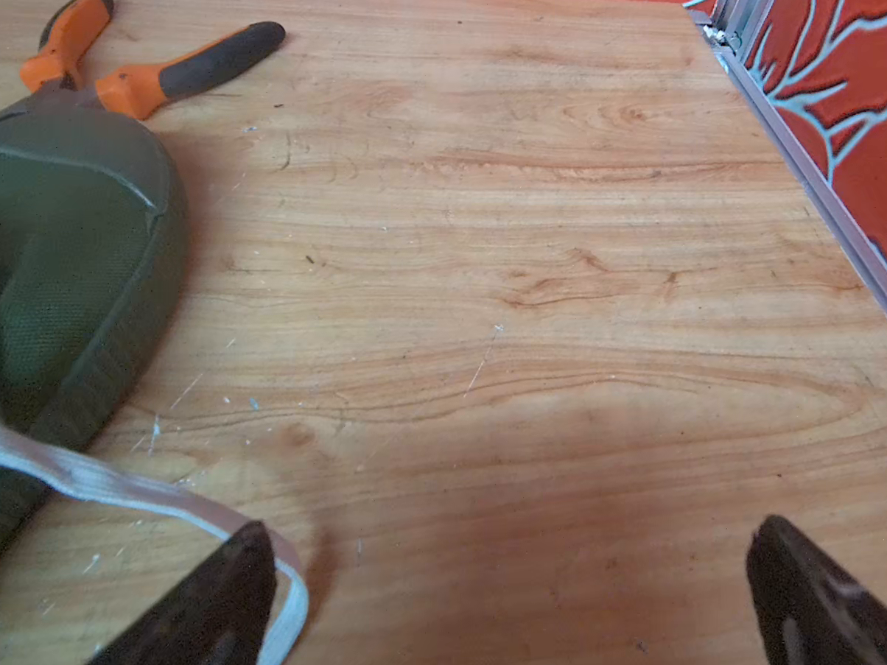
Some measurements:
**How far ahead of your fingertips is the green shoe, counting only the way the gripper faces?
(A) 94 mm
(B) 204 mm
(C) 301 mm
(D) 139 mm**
(A)

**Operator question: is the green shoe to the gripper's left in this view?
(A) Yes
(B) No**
(A)

